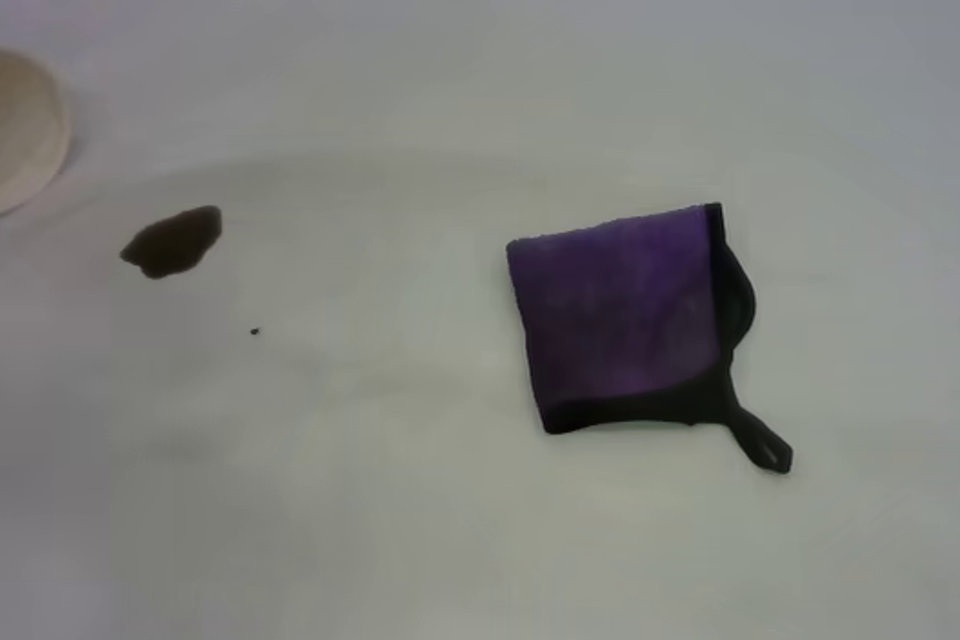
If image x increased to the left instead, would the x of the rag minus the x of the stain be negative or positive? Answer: Negative.
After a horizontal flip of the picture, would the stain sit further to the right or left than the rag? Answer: Right.
